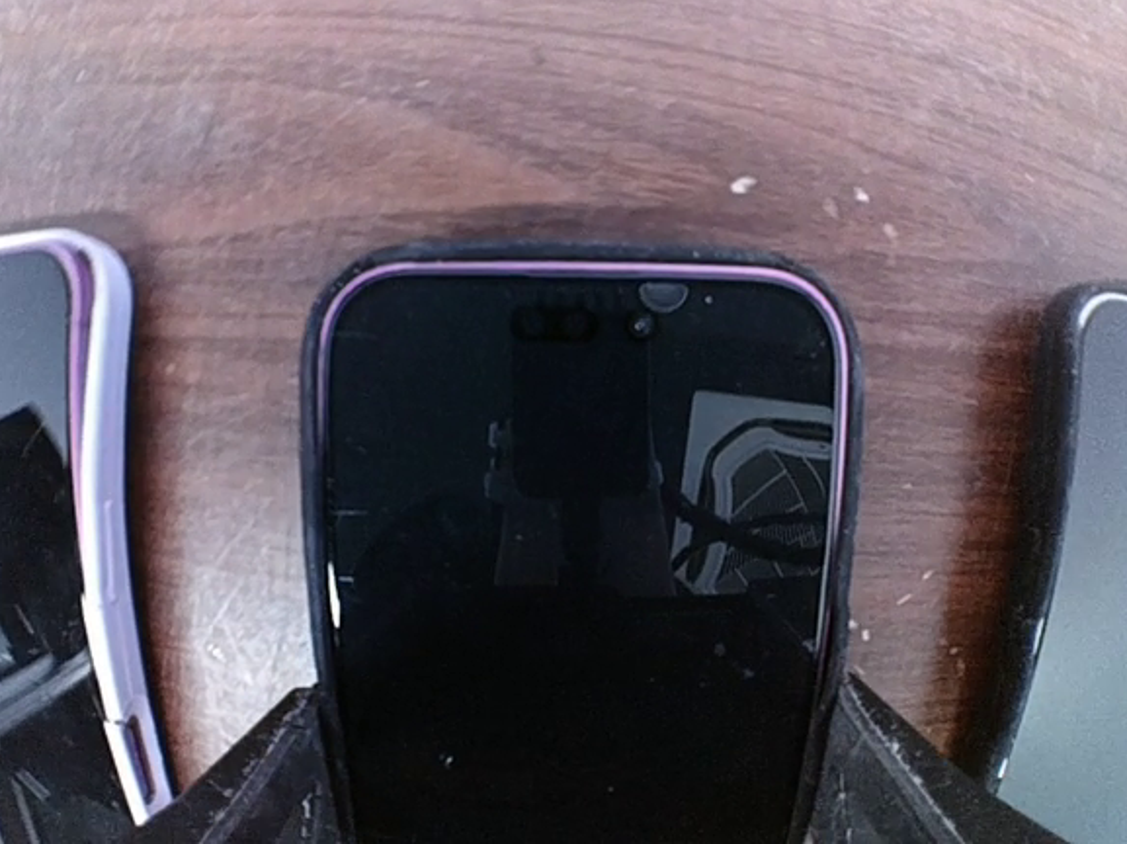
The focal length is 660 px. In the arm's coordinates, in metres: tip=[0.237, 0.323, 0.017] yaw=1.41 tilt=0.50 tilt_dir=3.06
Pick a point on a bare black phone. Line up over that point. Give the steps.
Bare black phone: pixel (581, 454)
Going straight down, the gripper lands at: (577, 725)
Offset right in the picture ≈ 0.001 m
Offset up in the picture ≈ 0.043 m
Picture right, in the arm's axes = (cos(yaw), sin(yaw)) = (cos(1.41), sin(1.41)) = (0.160, 0.987)
Picture up, in the arm's axes = (-sin(yaw), cos(yaw)) = (-0.987, 0.160)
Move = offset right * picture right + offset up * picture up = 0.001 * (0.160, 0.987) + 0.043 * (-0.987, 0.160) = (-0.042, 0.008) m
Target = tip + move = (0.237, 0.323) + (-0.042, 0.008) = (0.195, 0.331) m
Distance to move = sqrt((-0.042)^2 + 0.008^2) = 0.043 m
Lined up already (within 0.02 m)? 0.043 >= 0.02, so no
